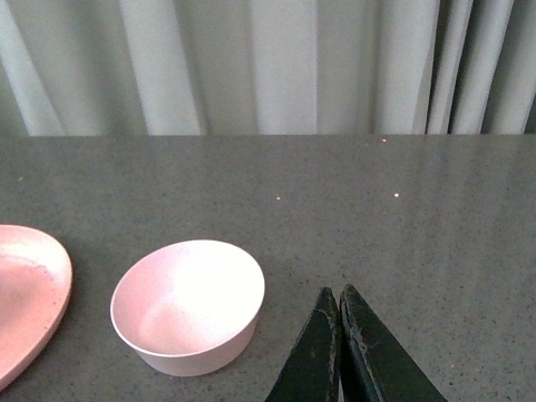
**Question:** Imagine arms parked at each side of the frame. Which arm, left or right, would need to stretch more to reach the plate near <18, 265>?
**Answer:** right

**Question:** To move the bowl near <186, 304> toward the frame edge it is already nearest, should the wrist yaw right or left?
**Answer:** right

